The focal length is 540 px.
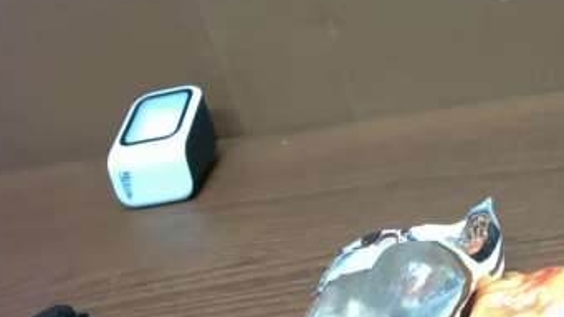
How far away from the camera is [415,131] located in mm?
578

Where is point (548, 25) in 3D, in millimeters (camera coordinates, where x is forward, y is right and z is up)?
(530, 283, 142)

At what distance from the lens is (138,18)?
682 mm

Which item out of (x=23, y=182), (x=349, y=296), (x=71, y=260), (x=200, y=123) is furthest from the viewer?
(x=23, y=182)

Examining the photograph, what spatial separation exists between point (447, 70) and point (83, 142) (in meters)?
0.52

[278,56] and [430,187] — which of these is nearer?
[430,187]

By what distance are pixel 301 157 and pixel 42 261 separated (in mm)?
276

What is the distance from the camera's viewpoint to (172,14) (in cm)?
66.5

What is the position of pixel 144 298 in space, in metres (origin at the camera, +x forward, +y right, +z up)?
(0.457, -0.107, -0.112)

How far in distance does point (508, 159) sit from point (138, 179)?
14.77 inches

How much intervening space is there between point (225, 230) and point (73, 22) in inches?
14.79

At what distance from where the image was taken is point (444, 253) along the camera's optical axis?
0.32 meters

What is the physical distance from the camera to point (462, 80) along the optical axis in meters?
0.59

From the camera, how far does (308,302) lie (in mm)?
387

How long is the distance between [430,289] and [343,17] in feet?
1.25

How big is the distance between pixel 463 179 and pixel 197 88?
32.7 centimetres

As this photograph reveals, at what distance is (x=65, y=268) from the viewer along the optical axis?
1.786 feet

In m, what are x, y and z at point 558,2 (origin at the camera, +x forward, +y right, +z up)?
(0.516, 0.287, 0.163)

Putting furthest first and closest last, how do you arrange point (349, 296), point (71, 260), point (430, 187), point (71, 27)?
point (71, 27)
point (71, 260)
point (430, 187)
point (349, 296)

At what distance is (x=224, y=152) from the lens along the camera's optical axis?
0.69 meters

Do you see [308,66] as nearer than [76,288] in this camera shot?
No

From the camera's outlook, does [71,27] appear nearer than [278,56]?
No

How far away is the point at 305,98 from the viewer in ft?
2.17
